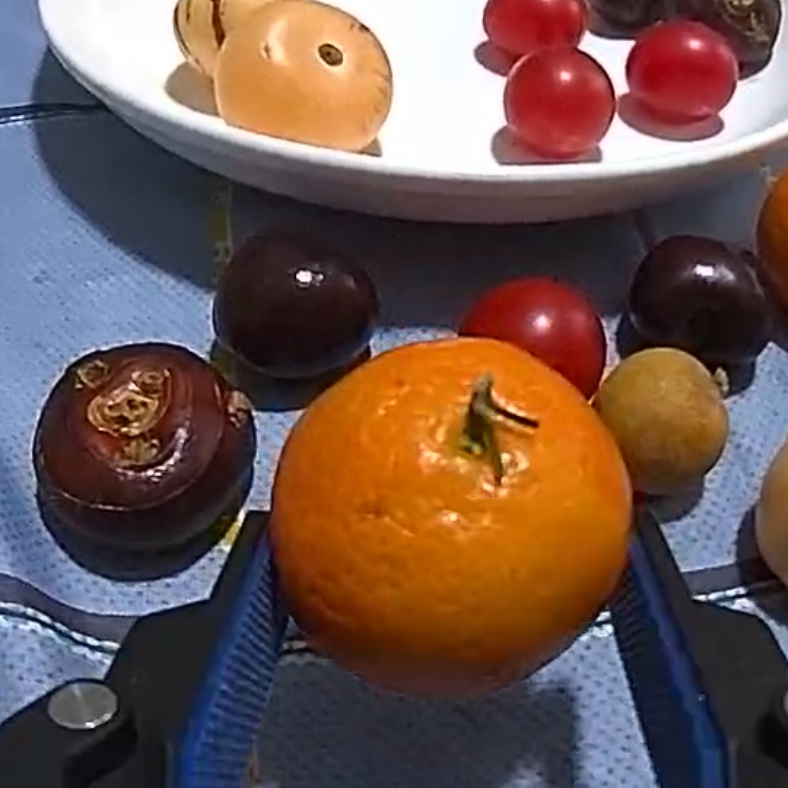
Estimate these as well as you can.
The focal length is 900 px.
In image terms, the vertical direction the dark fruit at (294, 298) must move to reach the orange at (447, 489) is down.
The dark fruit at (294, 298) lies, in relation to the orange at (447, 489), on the left side of it in the image.
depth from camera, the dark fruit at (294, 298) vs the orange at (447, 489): farther
